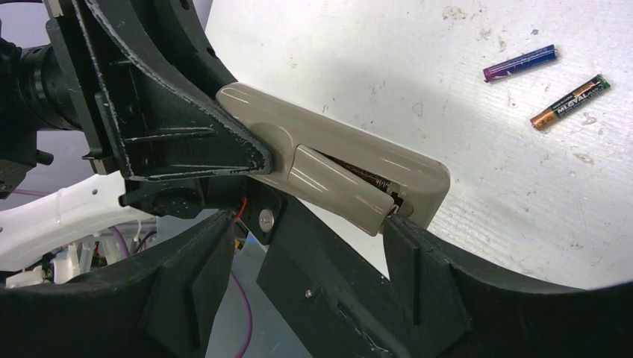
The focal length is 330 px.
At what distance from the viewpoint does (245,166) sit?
0.17 meters

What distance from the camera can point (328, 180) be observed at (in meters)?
0.17

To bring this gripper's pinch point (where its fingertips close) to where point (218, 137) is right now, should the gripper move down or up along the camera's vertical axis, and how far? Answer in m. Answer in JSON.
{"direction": "up", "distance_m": 0.040}

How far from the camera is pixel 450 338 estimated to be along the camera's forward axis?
0.08 m

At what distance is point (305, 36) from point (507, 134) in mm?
261

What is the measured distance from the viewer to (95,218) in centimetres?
36.0

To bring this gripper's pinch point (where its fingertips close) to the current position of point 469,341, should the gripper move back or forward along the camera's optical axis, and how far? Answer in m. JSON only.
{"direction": "back", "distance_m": 0.079}

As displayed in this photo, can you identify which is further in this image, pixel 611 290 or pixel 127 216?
pixel 127 216

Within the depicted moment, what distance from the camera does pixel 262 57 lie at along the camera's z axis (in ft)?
1.50

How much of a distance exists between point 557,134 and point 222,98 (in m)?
0.21

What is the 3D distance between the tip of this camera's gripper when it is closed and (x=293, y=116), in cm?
5.3

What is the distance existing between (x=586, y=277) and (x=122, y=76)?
0.29 meters

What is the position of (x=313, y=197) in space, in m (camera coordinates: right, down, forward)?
(-0.001, 0.010, 0.172)

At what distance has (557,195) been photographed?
20.7 centimetres

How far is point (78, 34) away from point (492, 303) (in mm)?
205

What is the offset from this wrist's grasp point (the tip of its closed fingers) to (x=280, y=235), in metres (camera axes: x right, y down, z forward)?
(-0.039, 0.052, 0.253)

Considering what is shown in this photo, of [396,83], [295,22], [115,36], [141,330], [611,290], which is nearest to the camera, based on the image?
[611,290]

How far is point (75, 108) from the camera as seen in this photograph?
17.2 centimetres

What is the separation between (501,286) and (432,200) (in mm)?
95

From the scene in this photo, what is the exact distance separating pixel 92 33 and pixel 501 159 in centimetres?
25.9

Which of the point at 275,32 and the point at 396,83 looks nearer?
the point at 396,83

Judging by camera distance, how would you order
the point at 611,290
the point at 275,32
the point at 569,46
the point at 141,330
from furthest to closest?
the point at 275,32 > the point at 569,46 > the point at 141,330 > the point at 611,290

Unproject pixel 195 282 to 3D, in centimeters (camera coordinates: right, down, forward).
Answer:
(-3.8, 3.3, 10.3)

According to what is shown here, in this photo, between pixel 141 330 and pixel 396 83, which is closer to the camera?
pixel 141 330

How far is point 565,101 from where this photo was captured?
19.9 centimetres

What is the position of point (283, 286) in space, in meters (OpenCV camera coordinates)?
(-0.037, 0.130, 0.392)

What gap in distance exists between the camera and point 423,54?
0.28m
